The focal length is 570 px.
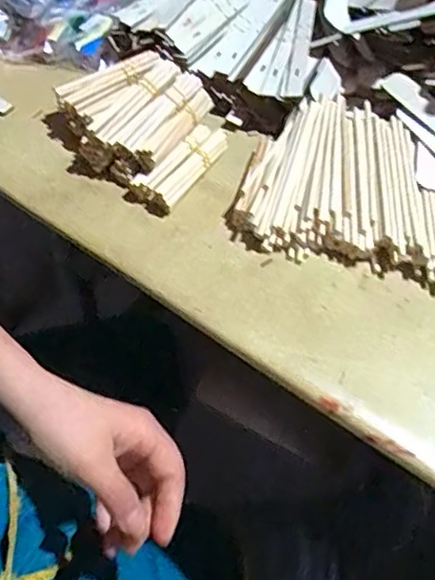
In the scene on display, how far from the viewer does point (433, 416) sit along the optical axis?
37.9 cm

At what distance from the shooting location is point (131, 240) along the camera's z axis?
0.447 meters

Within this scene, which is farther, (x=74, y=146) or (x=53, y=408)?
(x=74, y=146)

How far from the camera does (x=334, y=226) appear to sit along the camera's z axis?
442 mm

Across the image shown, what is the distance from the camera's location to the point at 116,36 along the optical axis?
560 mm

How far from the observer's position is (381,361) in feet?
1.305

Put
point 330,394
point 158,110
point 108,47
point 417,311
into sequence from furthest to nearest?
point 108,47 > point 158,110 > point 417,311 > point 330,394

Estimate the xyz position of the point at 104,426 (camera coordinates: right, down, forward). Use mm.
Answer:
(-77, 92, 391)

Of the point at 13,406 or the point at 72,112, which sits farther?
the point at 72,112

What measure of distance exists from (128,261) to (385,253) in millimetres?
199

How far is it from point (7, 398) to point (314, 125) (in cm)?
33.7

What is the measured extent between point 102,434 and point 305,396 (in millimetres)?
138

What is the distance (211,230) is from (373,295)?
0.451 feet

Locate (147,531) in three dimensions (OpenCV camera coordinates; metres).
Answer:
(-0.048, 0.167, 0.402)

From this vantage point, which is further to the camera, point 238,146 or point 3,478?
point 238,146

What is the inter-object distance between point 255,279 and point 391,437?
0.484ft

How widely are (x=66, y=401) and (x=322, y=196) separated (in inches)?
9.79

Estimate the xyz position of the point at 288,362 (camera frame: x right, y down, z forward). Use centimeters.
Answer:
(4.9, 4.9, 39.1)

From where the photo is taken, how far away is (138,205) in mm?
468

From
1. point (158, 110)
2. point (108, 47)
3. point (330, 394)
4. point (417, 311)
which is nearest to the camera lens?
point (330, 394)

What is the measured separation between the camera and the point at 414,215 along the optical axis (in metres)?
0.450

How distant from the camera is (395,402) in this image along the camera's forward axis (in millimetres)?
380

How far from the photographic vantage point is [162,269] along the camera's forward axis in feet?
1.398
